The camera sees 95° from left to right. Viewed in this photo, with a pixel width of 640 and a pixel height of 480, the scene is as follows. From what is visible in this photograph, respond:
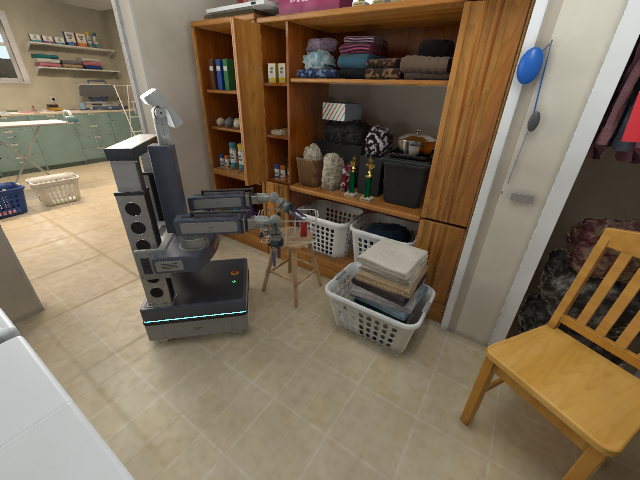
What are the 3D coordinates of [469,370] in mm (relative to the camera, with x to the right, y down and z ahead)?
(819, 715, 1601)

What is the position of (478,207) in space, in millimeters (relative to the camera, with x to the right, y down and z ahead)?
(806, -165, 1486)

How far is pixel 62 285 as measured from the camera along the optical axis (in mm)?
2158

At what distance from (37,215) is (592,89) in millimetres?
4701

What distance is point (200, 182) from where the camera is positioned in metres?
2.628

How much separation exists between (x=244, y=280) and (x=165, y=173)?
760 millimetres

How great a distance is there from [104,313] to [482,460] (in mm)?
2240

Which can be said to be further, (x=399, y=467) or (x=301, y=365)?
(x=301, y=365)

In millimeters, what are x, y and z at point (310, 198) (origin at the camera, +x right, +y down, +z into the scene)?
(-81, -355, 2496)

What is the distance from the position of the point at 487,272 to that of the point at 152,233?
1745 mm

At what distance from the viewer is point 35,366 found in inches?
19.38

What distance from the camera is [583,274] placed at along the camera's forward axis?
115.5 cm

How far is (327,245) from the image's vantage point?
2.272m

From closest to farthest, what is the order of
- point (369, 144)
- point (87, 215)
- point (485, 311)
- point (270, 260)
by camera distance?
point (485, 311) < point (369, 144) < point (270, 260) < point (87, 215)

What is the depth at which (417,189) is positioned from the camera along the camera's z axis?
1766 millimetres

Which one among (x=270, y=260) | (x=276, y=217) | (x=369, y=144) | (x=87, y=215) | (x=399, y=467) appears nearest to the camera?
(x=399, y=467)

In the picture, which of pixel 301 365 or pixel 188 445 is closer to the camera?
pixel 188 445

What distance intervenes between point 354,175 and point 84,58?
19.487ft

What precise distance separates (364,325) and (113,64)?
693.4 centimetres

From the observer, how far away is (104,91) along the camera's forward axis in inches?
212.97

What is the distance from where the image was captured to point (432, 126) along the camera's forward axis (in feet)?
6.855

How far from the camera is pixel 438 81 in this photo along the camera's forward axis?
144.7cm
